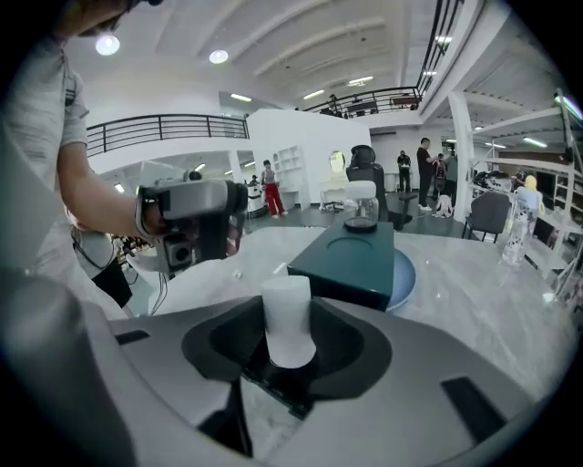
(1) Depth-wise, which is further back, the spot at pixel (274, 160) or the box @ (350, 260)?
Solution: the spot at pixel (274, 160)
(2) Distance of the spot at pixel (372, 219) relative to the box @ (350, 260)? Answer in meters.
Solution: 0.132 meters
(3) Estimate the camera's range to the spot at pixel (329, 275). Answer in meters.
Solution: 0.172 meters
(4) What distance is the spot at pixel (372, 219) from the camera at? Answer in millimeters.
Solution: 268 millimeters
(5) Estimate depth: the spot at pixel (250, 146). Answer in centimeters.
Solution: 451.2 centimeters
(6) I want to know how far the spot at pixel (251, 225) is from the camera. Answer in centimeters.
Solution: 361.7 centimeters
